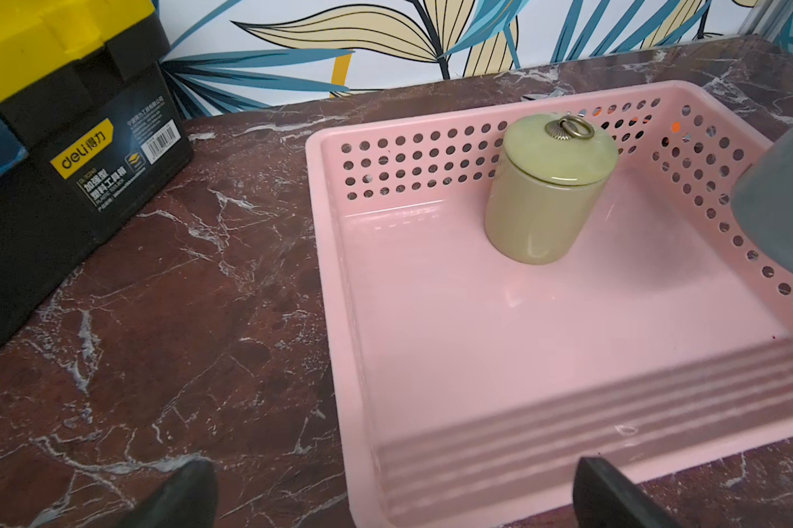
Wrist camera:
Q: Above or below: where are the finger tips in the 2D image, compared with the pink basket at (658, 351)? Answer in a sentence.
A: The finger tips appear below the pink basket at (658, 351) in the 2D image.
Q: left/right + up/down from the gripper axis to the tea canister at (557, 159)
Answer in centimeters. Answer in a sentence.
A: In the gripper frame, pointing the fingers straight at the tea canister at (557, 159) calls for a shift of 11.1 centimeters right and 3.0 centimeters up.
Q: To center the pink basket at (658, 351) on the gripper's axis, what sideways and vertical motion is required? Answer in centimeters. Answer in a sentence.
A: The in-plane displacement from the gripper axis to the pink basket at (658, 351) amounts to 19.1 centimeters right and 9.0 centimeters down.
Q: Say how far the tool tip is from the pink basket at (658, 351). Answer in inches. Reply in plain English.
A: Straight-line range from the fingertips to the pink basket at (658, 351): 10.3 inches.
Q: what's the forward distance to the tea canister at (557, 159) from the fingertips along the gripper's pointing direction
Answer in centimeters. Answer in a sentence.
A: Along the tool axis, the tea canister at (557, 159) sits beyond the tool tip by 19.3 centimeters.
